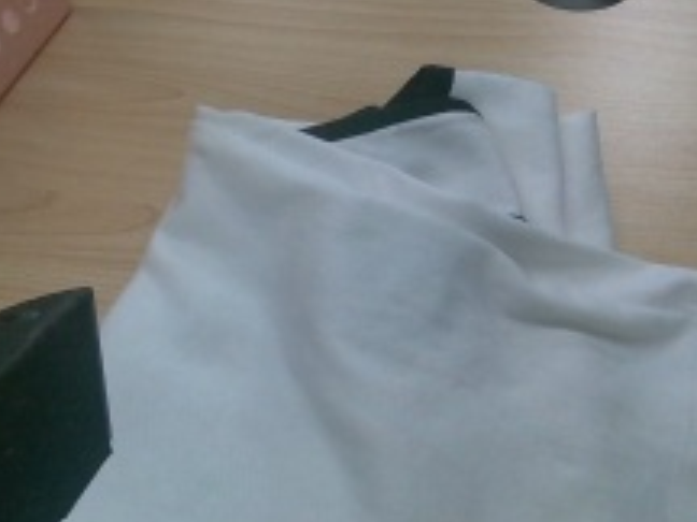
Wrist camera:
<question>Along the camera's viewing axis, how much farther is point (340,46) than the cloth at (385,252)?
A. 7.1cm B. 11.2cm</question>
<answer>B.</answer>
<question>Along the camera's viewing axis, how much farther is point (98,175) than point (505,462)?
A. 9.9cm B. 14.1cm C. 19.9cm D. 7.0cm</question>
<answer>A.</answer>
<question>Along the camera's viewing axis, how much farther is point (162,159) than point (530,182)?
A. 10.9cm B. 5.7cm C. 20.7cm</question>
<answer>B.</answer>
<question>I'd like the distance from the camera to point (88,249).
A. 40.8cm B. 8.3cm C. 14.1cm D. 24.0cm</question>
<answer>D.</answer>
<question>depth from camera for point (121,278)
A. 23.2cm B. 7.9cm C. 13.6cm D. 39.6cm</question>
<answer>A.</answer>
